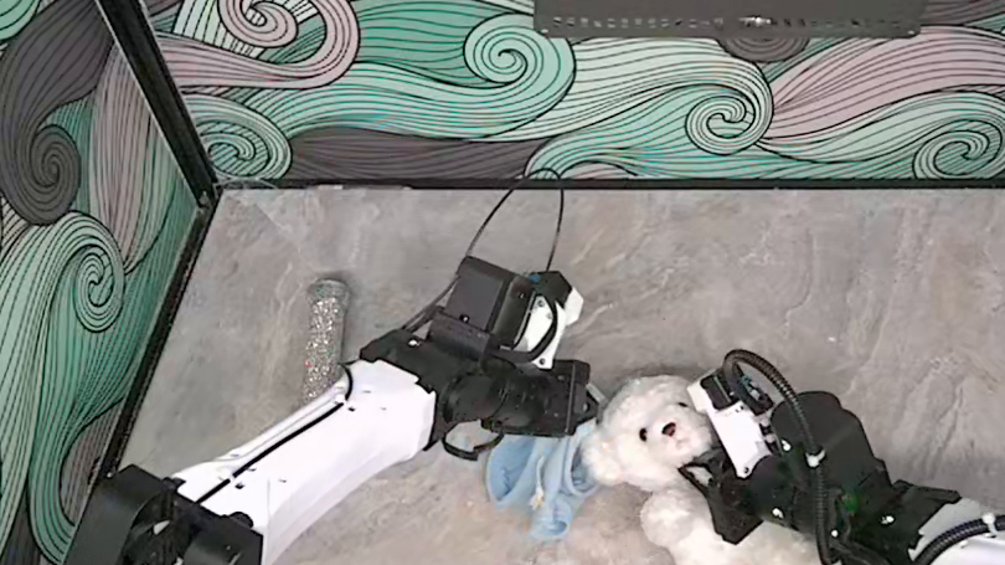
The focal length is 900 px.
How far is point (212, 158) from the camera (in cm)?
124.4
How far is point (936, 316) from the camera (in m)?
1.095
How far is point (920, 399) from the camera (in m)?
1.021
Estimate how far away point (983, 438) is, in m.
0.986
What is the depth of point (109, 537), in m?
0.456
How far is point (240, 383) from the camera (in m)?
1.035
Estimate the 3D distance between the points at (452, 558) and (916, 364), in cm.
56.6
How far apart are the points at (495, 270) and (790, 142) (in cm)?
65.9
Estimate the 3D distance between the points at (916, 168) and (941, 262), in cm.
18.1
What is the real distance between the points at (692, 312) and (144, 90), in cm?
73.2
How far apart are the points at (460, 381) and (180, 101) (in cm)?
73.9
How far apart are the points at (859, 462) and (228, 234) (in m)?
0.862
